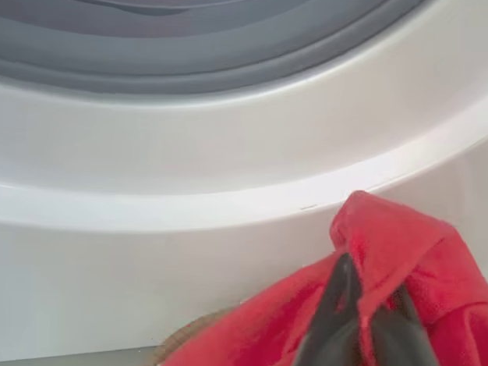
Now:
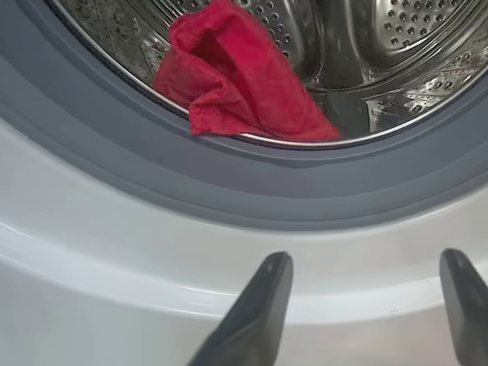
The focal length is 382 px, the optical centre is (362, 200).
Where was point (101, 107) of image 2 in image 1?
out of view
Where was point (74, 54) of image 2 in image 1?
out of view
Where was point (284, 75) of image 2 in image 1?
out of view
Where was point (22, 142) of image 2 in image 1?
out of view
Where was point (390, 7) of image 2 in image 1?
out of view
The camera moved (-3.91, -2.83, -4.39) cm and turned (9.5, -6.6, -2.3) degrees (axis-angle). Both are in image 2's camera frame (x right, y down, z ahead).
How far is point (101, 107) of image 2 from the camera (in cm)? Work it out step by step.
Match in image 1: out of view, so can't triangulate
Estimated depth ≈ 20.9 cm
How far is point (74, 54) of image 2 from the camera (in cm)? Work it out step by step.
Match in image 1: out of view, so can't triangulate
Estimated depth ≈ 21.0 cm
